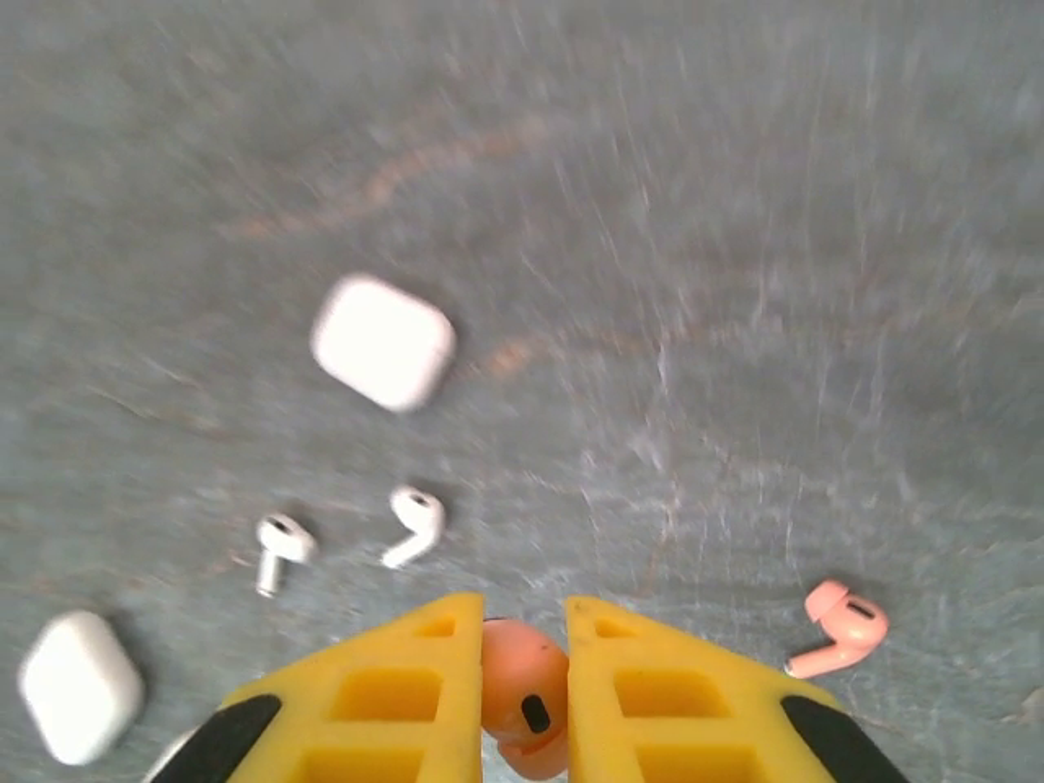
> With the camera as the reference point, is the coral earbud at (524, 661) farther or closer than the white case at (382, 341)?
closer
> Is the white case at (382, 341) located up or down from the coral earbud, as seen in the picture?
up
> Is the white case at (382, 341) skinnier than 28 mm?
No.
